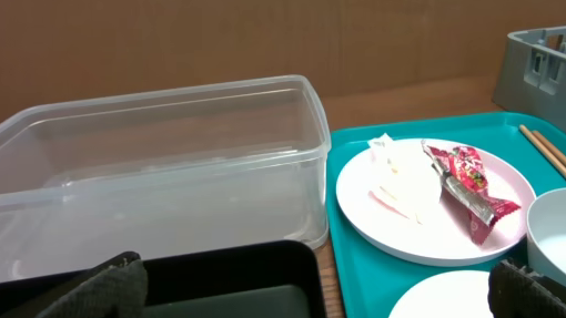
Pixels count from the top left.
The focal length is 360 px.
- If I flick the chopstick at (534, 140) sideways toward whichever left-or-right border of the image is farthest, does it go right or left?
- Left
- Of the two sideways gaps around the chopstick at (534, 140), is the gap to the left border the larger one?
- Yes
